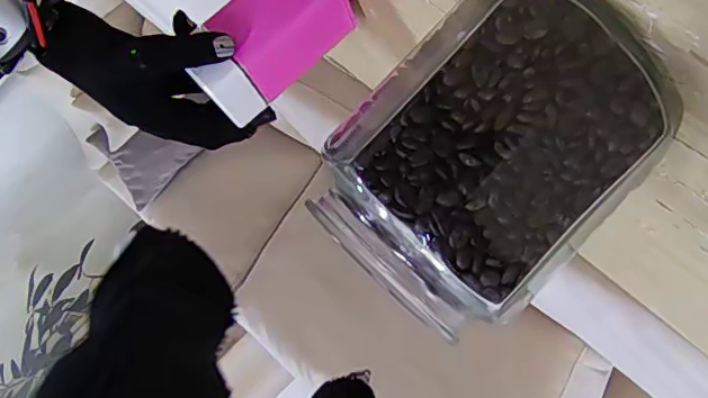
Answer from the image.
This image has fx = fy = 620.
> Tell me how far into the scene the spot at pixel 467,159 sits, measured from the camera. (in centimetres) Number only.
23.2
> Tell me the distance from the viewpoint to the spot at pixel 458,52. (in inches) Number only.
9.8
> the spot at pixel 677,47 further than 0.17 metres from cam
Yep.
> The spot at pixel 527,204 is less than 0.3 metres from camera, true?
Yep.
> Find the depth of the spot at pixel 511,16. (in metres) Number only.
0.245
